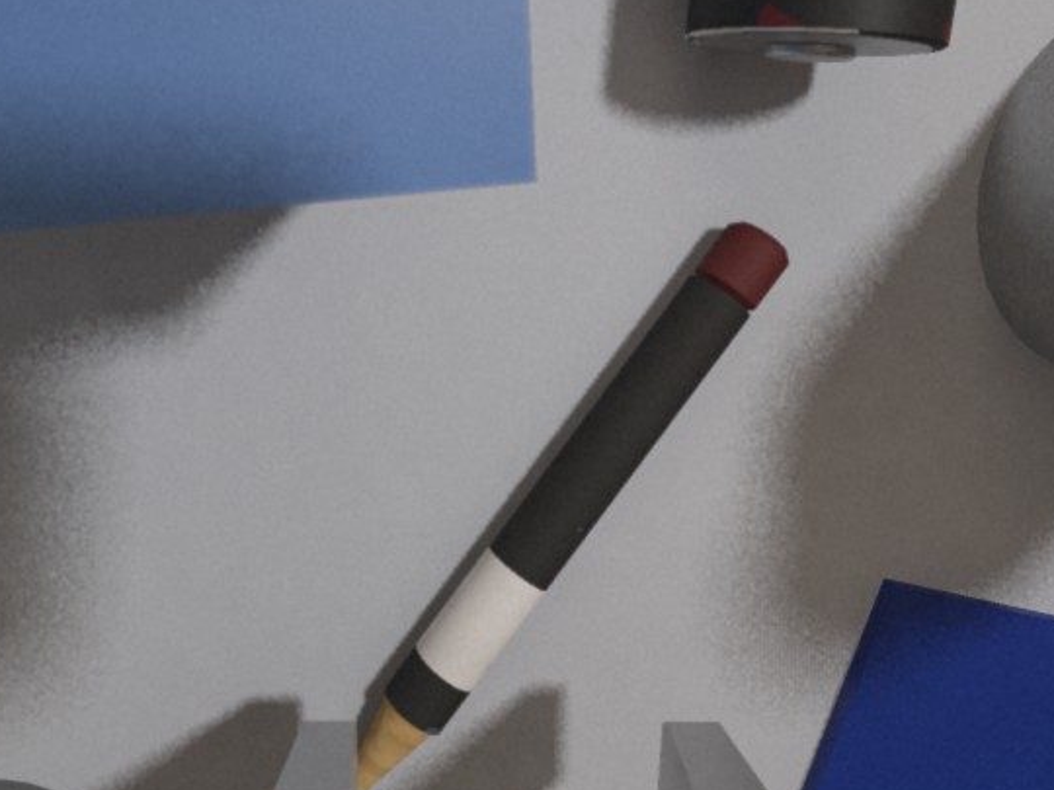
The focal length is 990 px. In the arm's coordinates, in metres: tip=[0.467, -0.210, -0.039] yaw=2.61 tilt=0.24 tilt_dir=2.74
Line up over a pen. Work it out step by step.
Pen: pixel (572, 494)
Going straight down, the gripper lands at: (466, 679)
Gap right in the picture ≈ 0.011 m
Gap up in the picture ≈ 0.027 m
Picture right, in the arm's axes = (cos(yaw), sin(yaw)) = (cos(2.61), sin(2.61)) = (-0.862, 0.507)
Picture up, in the arm's axes = (-sin(yaw), cos(yaw)) = (-0.507, -0.862)
Move = gap right · picture right + gap up · picture up = 0.011 · (-0.862, 0.507) + 0.027 · (-0.507, -0.862) = (-0.023, -0.018) m
Target = tip + move = (0.467, -0.210) + (-0.023, -0.018) = (0.444, -0.228) m
Distance to move = √((-0.023)² + (-0.018)²) = 0.029 m
Already lined up (within 0.02 m)? 0.029 ≥ 0.02, so no
